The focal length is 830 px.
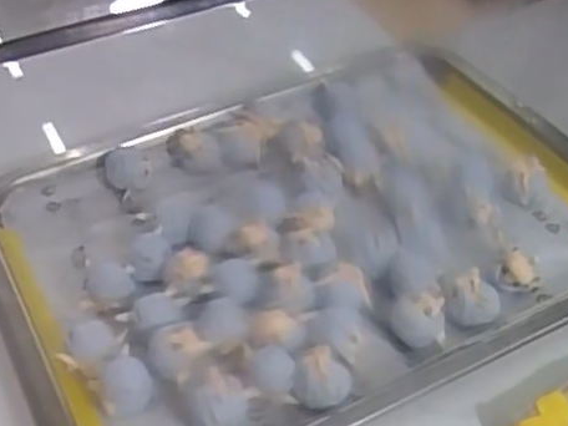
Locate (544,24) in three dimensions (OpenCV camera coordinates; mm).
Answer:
(209, -151, 665)

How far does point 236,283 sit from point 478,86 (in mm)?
245

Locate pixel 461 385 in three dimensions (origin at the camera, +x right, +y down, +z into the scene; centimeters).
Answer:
(8.7, 8.5, 40.3)

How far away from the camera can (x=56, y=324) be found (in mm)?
423

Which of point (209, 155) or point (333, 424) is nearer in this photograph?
point (333, 424)

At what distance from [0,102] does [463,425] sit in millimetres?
909

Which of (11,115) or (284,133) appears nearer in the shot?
(284,133)

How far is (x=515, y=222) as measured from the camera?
506 millimetres

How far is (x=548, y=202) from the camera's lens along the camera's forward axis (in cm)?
50.2

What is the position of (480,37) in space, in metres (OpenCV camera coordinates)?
(0.156, -0.139, 0.659)

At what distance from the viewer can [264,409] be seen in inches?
15.74

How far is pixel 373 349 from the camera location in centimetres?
42.5

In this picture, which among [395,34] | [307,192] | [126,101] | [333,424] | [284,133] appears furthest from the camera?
[126,101]

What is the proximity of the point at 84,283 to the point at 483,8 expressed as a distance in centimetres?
42.2

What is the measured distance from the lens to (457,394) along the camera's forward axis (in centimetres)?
40.3

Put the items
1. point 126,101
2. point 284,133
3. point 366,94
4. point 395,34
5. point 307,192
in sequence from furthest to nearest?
point 126,101 → point 395,34 → point 366,94 → point 284,133 → point 307,192

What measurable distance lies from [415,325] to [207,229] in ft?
0.422

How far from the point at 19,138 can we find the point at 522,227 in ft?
2.765

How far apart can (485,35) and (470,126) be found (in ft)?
0.429

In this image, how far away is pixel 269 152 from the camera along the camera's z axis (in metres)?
0.546

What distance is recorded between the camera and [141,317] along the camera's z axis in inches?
16.79

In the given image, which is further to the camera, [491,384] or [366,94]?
[366,94]

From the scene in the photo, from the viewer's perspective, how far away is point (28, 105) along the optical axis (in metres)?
1.111
